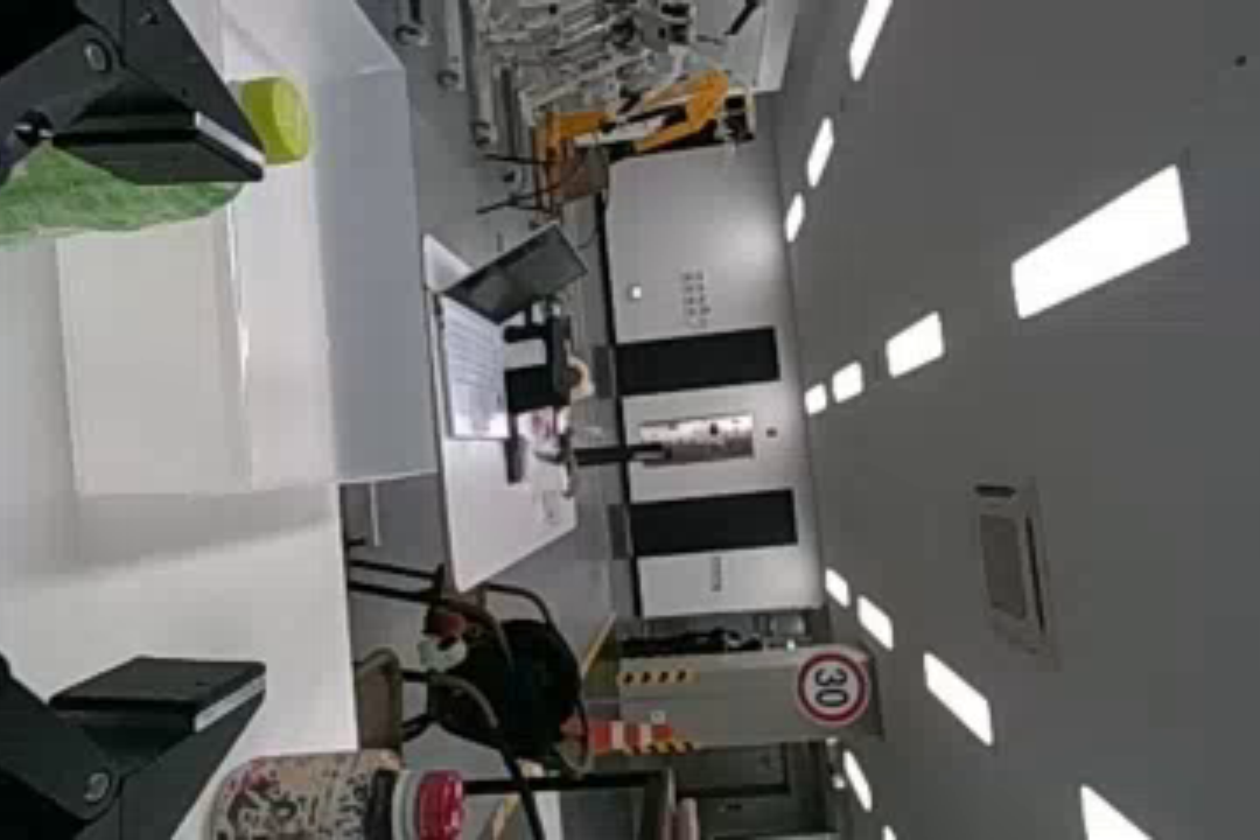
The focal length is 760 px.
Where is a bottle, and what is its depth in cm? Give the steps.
Location: (327, 796)
Edge pixels: (218, 794), (460, 794)
Apparent size = 460 - 218 = 242 px
Actual size ~ 13.3 cm
Distance = focal length * actual size / apparent size = 760 * 13.3 / 242 = 41.8 cm
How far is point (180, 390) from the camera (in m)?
0.328
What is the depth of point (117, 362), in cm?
33.6
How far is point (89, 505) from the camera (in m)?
0.358
